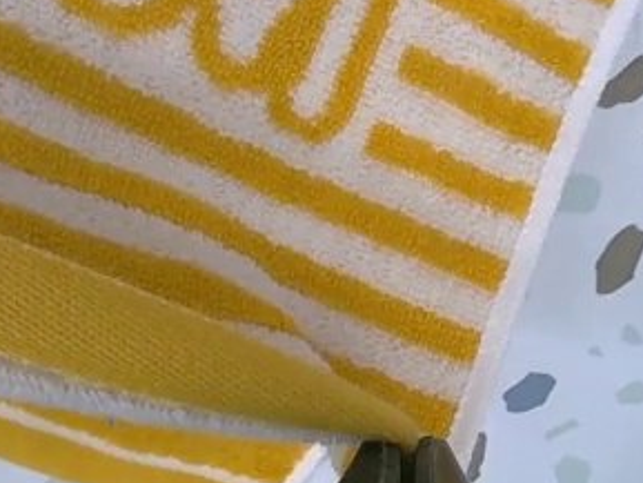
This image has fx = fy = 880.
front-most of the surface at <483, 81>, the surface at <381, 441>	the surface at <381, 441>
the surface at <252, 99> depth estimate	18.6 cm
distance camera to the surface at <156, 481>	22.9 cm
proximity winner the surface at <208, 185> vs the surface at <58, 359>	the surface at <58, 359>
